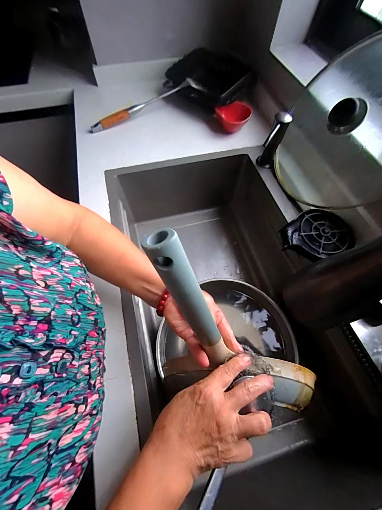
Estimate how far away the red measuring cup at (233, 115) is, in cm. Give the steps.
Edge pixels: (218, 121), (251, 109)
True size ≈ 10.5 cm
Size in the image = √((251 − 218)² + (121 − 109)²) = 35 px
Focal length ≈ 220 px
Depth = focal length × true size / size in the image = 220 × 10.5 / 35 = 66.0 cm
